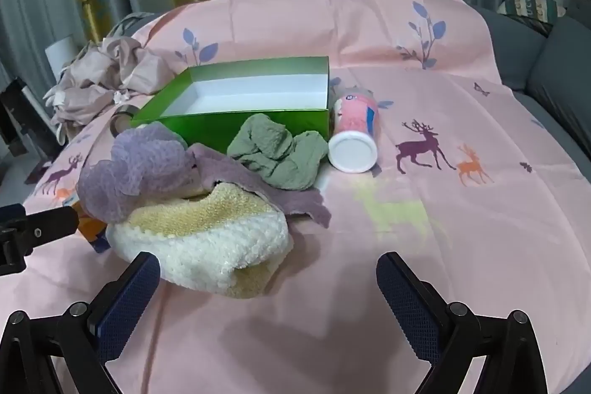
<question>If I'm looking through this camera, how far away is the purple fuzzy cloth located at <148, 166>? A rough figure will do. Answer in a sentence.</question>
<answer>Measured from the camera, the purple fuzzy cloth located at <148, 166> is 17cm away.</answer>
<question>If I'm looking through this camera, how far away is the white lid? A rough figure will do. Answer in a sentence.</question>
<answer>Measured from the camera, the white lid is 27cm away.</answer>
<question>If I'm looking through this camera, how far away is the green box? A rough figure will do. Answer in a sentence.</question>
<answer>Measured from the camera, the green box is 48cm away.</answer>
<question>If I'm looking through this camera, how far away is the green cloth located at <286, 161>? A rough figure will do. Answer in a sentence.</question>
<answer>Measured from the camera, the green cloth located at <286, 161> is 27cm away.</answer>
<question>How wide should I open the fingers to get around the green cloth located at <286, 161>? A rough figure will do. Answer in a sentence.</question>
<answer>Measured across, the green cloth located at <286, 161> comes to 6cm.</answer>
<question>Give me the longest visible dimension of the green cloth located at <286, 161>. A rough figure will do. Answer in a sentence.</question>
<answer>The length of the green cloth located at <286, 161> is about 9cm.</answer>
